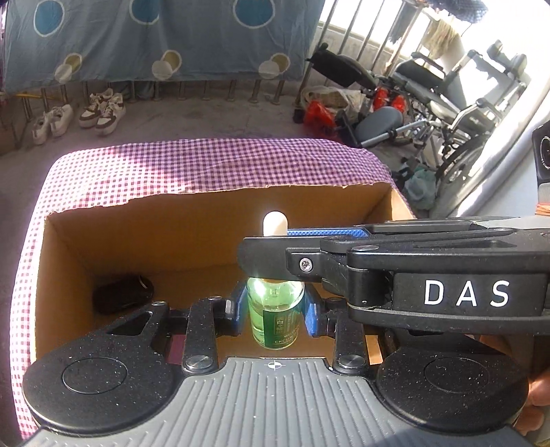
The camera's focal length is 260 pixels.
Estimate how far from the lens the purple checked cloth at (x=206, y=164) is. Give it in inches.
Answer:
approx. 13.4 in
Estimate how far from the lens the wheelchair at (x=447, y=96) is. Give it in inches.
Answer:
approx. 42.9 in
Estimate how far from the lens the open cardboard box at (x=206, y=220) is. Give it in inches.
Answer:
approx. 7.5 in
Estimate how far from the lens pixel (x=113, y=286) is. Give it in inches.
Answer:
approx. 7.8 in
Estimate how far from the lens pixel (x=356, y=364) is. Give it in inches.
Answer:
approx. 2.4 in
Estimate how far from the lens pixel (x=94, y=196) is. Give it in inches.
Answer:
approx. 10.3 in
